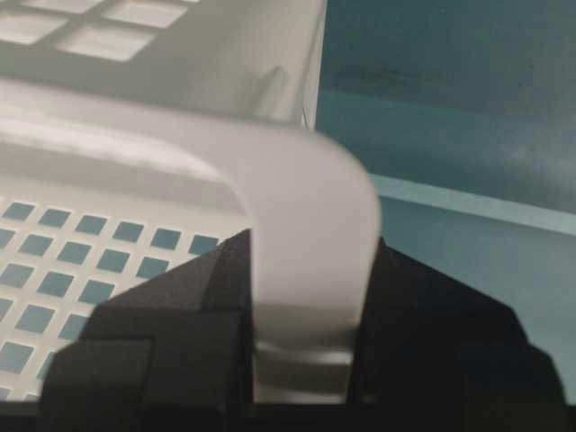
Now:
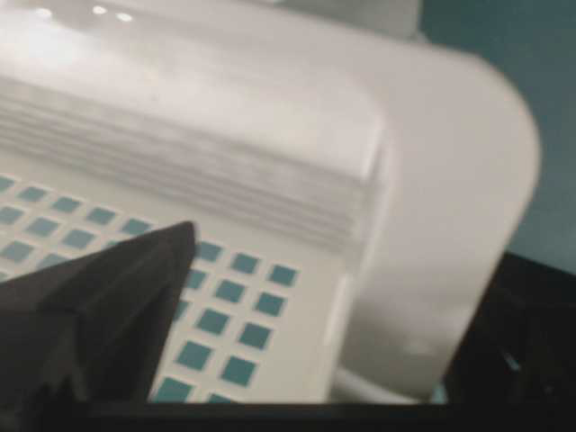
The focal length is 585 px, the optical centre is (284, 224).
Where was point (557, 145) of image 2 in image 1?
[507, 78]
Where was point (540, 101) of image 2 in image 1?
[495, 47]
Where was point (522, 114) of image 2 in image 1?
moved
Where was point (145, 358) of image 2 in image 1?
on the gripper
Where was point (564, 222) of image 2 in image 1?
[514, 134]
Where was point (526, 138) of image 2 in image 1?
moved
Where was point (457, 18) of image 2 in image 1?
out of view
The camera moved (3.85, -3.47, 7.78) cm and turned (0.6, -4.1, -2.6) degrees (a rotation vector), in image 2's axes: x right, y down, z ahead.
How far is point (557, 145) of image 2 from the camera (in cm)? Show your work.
Match in image 1: (507, 78)
Lens distortion: small
Corrected for the turn = (507, 78) rotated by (-0.6, 4.1, 2.6) degrees = (562, 92)
Shift in y = 92 - 145 = -53 px
Pixels from centre = 92 - 224 = -132 px
Depth = (focal length * move down - pixels from centre * move ahead) / shift = (585 * (-3.47) - (-132) * 7.78) / (-53) = (-2029.95 - (-1026.96)) / (-53) = -1002.99 / (-53) = 18.9 cm
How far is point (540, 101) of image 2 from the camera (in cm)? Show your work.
Match in image 1: (495, 47)
Lens distortion: small
Corrected for the turn = (495, 47) rotated by (-0.6, 4.1, 2.6) degrees = (551, 59)
Shift in y = 59 - 101 = -42 px
Pixels from centre = 59 - 224 = -165 px
Depth = (focal length * move down - pixels from centre * move ahead) / shift = (585 * (-3.47) - (-165) * 7.78) / (-42) = (-2029.95 - (-1283.7)) / (-42) = -746.25 / (-42) = 17.8 cm
